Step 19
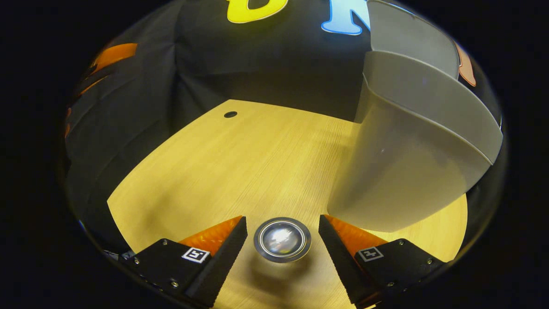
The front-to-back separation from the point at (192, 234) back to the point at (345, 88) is sixteen centimetres.
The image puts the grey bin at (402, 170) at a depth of ten centimetres.
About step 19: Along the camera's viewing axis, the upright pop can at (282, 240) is twelve centimetres out.
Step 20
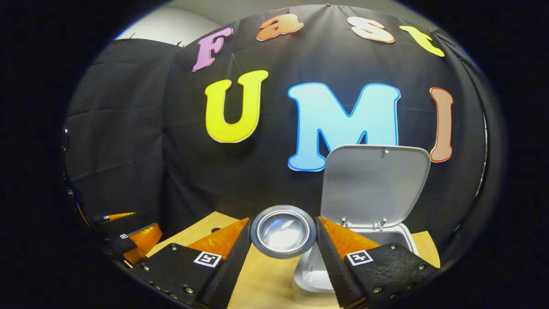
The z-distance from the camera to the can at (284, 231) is eleven centimetres.
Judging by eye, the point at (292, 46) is forty centimetres from the camera.
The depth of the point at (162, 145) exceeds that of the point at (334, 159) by thirty-seven centimetres.
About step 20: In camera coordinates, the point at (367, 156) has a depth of nineteen centimetres.
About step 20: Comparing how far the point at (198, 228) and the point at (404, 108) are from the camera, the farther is the point at (198, 228).
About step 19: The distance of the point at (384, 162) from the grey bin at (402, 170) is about two centimetres.
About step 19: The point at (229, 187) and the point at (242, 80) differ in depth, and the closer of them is the point at (229, 187).
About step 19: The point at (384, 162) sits eleven centimetres from the camera.
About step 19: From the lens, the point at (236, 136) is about forty-three centimetres away.
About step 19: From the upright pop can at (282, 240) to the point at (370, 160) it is twelve centimetres.
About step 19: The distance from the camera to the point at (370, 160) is twelve centimetres.
